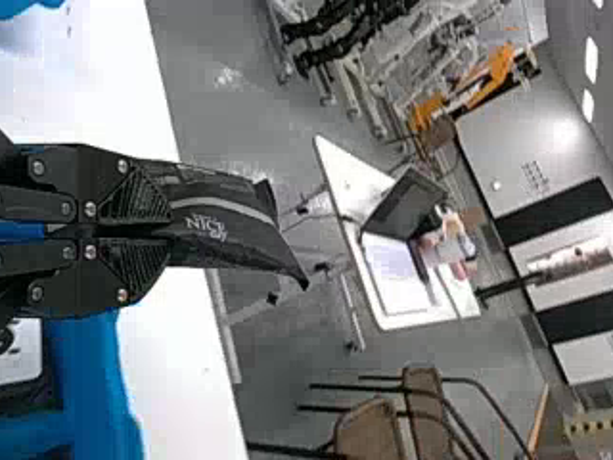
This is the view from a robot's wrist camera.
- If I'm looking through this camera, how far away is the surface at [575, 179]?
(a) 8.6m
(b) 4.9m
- a
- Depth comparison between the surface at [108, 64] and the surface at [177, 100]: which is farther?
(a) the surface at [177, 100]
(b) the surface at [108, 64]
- a
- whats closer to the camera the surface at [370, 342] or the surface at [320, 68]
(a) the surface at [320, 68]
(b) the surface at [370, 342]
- b
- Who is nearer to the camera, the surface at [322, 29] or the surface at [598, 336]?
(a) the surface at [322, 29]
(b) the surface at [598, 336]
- a
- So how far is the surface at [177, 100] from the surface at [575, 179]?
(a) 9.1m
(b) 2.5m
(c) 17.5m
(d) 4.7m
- a
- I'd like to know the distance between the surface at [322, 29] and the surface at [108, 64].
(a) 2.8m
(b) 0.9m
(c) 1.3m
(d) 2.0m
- a
